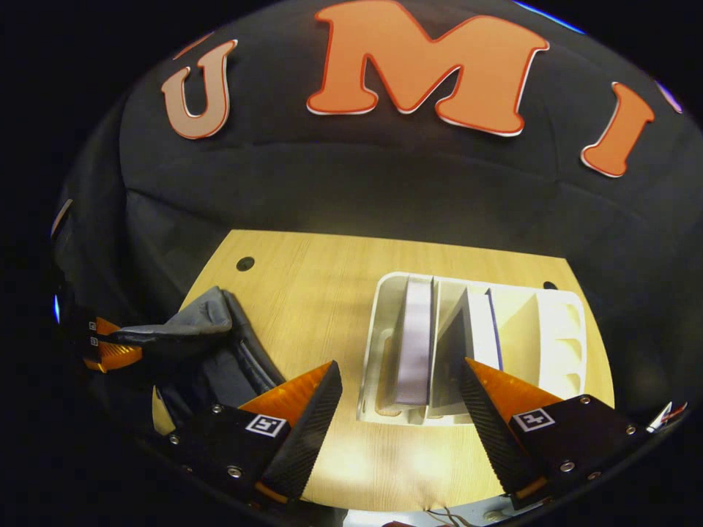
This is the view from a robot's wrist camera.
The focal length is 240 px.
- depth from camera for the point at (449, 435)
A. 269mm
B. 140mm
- A.
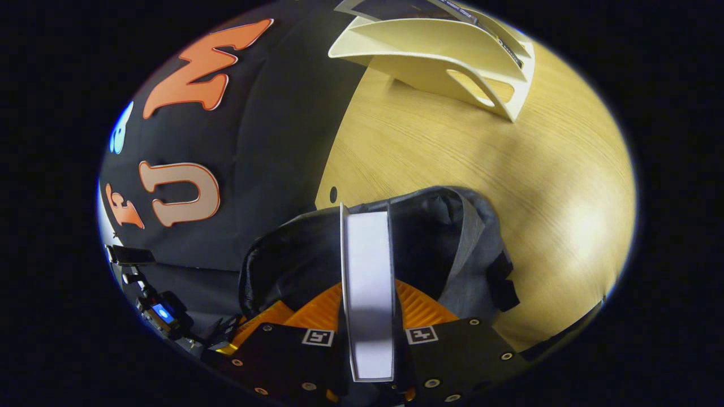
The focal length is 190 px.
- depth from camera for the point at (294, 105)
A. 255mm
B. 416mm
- B.
